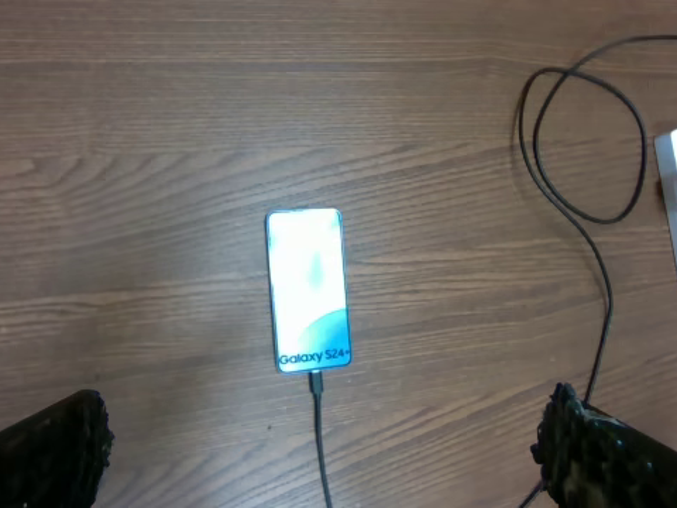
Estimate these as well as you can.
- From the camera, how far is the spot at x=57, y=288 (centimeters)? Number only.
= 39.6
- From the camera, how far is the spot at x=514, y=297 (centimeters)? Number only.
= 53.0
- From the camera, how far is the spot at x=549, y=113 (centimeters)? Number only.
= 56.6
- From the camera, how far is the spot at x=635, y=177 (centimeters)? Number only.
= 59.7
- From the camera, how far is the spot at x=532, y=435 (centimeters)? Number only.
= 52.1
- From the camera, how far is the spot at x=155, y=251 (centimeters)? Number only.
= 42.1
